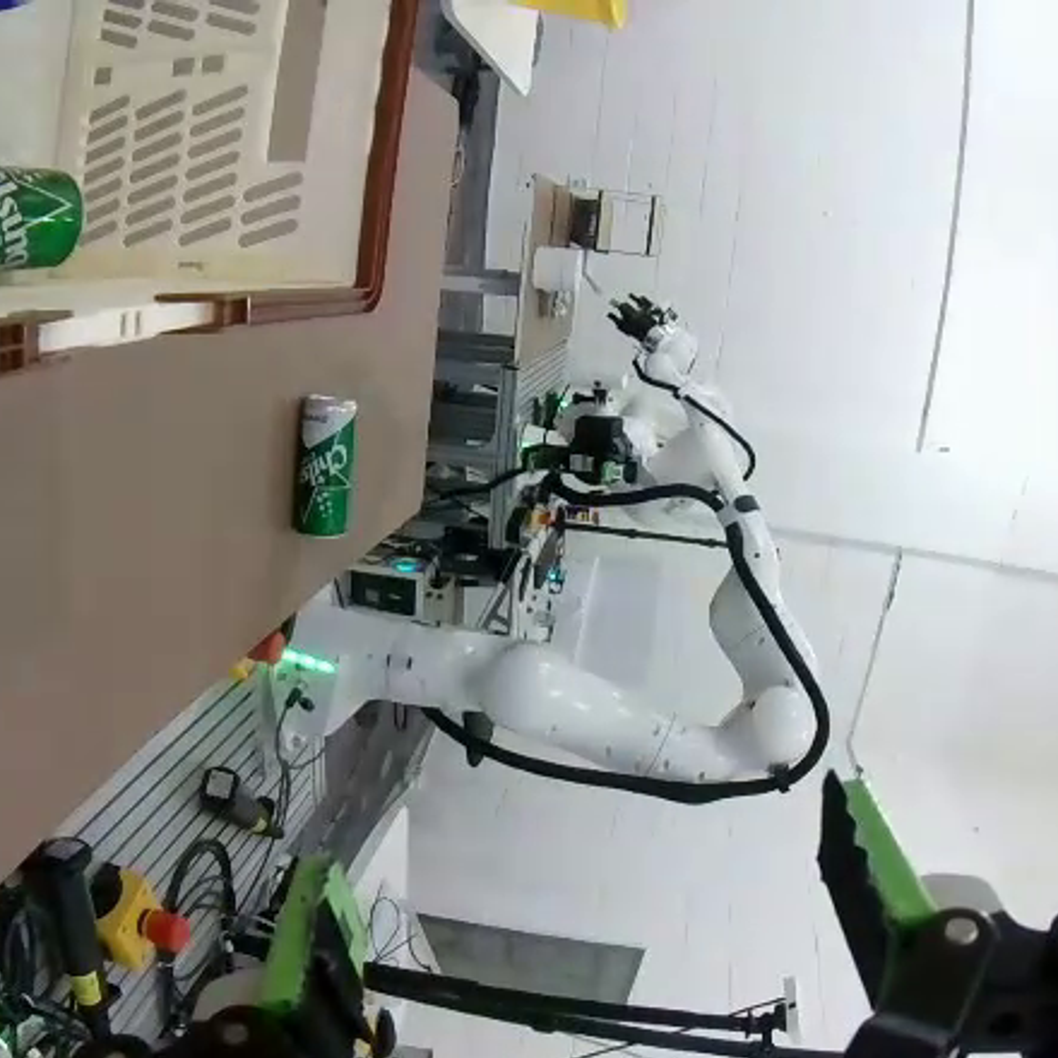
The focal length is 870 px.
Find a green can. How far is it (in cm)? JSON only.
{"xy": [325, 465], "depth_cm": 80.1}
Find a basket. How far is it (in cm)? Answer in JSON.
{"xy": [174, 123], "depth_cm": 37.3}
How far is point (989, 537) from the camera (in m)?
4.196
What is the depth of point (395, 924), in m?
1.489
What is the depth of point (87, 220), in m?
0.397
